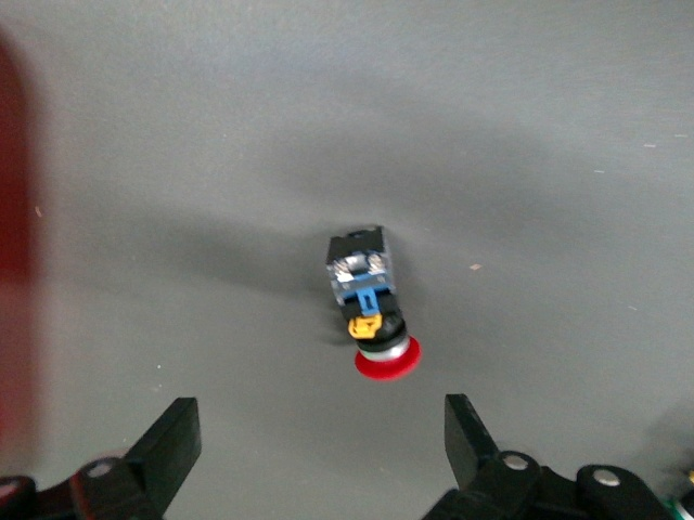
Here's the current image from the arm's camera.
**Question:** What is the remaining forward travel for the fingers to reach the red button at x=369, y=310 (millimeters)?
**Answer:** 42mm.

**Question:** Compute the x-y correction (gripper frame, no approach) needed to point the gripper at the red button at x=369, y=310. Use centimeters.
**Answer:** 1.9cm to the right, then 3.7cm up.

